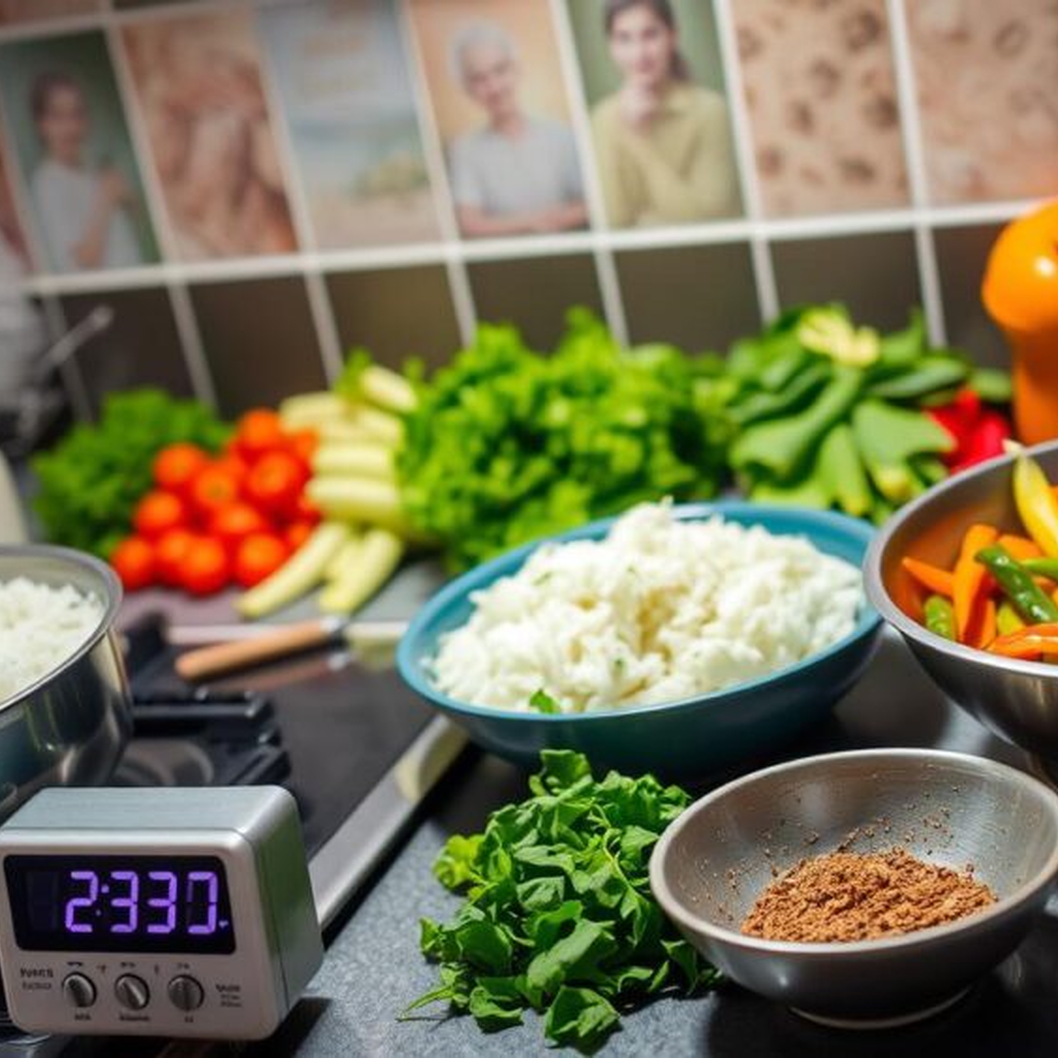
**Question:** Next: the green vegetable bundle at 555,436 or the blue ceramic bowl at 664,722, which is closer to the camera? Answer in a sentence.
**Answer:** Out of the green vegetable bundle at 555,436 and the blue ceramic bowl at 664,722, closest to the camera is the blue ceramic bowl.

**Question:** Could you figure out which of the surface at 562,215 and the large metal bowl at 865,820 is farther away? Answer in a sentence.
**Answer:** From the camera's viewpoint, the farther of the surface at 562,215 and the large metal bowl at 865,820 is the surface at 562,215.

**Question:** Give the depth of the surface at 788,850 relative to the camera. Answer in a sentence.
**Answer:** The range from the camera to the surface at 788,850 is 3.8 feet.

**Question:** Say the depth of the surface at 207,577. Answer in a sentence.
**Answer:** From where the picture was taken, the surface at 207,577 is about 5.4 feet away.

